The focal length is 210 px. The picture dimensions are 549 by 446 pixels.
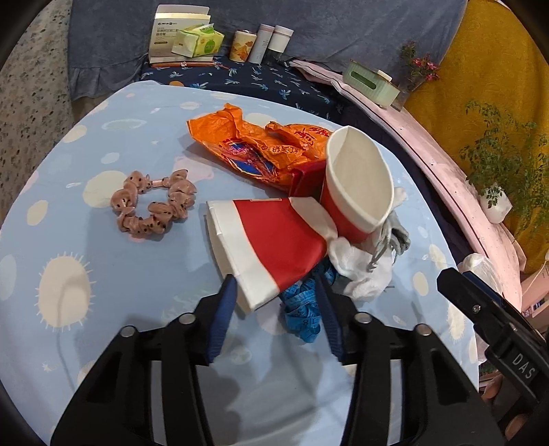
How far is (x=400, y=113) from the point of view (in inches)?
35.15

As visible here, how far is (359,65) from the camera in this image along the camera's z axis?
1.808ft

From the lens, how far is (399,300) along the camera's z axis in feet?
0.613

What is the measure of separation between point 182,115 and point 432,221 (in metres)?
0.466

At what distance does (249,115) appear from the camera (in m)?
0.302

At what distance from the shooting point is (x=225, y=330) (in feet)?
0.277

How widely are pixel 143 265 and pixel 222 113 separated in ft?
0.583

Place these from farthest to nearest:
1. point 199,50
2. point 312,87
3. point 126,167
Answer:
point 312,87 > point 199,50 > point 126,167

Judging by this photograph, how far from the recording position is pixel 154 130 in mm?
224

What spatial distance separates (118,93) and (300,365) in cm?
50.2

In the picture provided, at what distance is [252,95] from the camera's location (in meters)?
0.498

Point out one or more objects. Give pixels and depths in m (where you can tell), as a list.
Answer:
- pink spotted scrunchie [154, 206]: 0.143 m
- potted plant [498, 196]
- orange plastic bag [257, 144]: 0.228 m
- green tissue box [372, 82]: 0.550 m
- blue spotted table [69, 240]
- tissue pack [197, 41]

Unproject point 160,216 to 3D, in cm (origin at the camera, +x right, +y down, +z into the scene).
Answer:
(-8.4, -0.4, 13.8)

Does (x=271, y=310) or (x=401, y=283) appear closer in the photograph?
(x=271, y=310)

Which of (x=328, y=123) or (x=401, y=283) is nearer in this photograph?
(x=401, y=283)

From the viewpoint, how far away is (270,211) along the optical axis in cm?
15.3

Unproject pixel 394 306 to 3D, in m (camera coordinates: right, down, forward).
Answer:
(0.122, 0.086, 0.180)

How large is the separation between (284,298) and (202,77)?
21.90 inches
